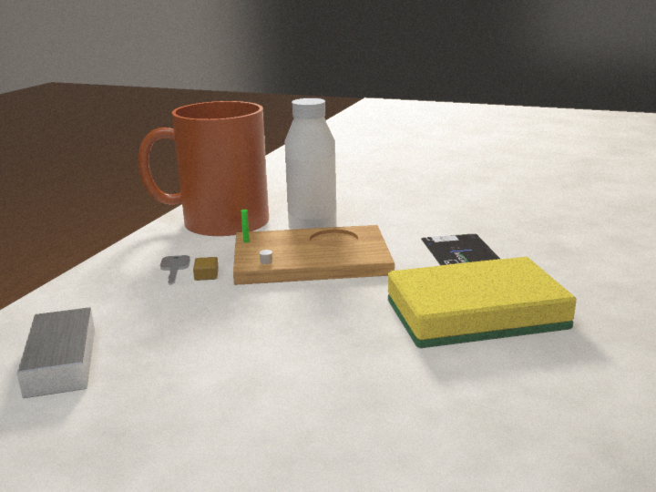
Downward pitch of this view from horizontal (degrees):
23
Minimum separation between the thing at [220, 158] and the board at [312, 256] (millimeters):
22
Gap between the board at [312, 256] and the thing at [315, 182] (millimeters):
13
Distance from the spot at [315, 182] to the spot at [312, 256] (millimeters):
88
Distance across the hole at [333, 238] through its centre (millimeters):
43
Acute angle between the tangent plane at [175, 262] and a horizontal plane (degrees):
1
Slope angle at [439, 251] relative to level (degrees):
0
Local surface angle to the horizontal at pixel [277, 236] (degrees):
0
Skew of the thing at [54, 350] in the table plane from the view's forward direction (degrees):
14
